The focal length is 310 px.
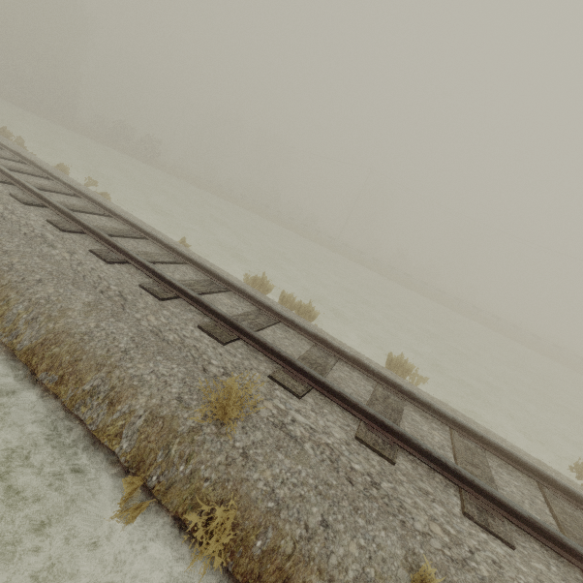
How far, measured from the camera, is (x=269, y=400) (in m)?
4.10

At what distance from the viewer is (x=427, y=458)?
4.13 metres

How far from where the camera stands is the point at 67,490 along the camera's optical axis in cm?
312

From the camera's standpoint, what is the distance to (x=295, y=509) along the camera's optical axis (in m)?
2.99

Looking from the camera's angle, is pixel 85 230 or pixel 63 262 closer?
pixel 63 262

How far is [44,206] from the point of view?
693 centimetres

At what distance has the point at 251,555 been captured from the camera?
2.77 m

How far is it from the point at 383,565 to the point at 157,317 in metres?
4.09

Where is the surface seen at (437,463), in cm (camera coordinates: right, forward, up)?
(192, 409, -226)

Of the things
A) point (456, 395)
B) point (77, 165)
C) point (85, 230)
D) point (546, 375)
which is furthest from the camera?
point (546, 375)

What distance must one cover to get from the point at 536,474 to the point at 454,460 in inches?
64.2

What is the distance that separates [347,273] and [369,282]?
2286 mm

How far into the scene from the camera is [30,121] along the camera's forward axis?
28.5 metres

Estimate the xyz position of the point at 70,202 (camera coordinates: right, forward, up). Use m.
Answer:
(-5.62, 7.89, 2.25)

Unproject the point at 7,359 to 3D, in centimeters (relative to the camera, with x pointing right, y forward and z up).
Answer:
(-354, 388, -85)

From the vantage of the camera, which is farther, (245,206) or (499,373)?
(245,206)

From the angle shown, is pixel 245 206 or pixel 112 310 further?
pixel 245 206

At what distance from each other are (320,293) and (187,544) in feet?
45.1

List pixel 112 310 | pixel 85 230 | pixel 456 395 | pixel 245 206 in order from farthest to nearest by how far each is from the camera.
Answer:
pixel 245 206 > pixel 456 395 > pixel 85 230 > pixel 112 310

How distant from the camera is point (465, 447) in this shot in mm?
4919
